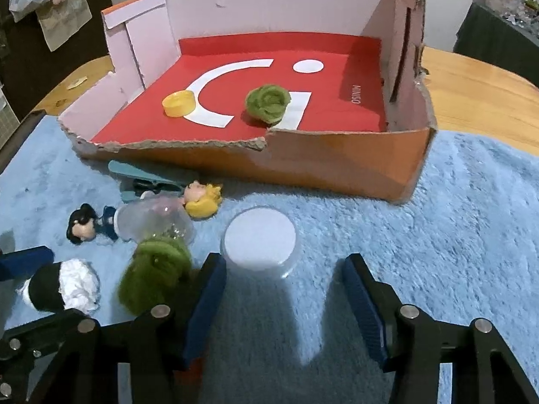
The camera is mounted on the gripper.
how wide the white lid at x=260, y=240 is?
Maybe 3.7cm.
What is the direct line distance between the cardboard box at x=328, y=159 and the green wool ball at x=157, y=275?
The distance is about 9.3cm.
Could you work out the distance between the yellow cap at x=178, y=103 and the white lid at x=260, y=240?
Roughly 15.2cm in a straight line.
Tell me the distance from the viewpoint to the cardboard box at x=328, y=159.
About 11.9cm from the camera.
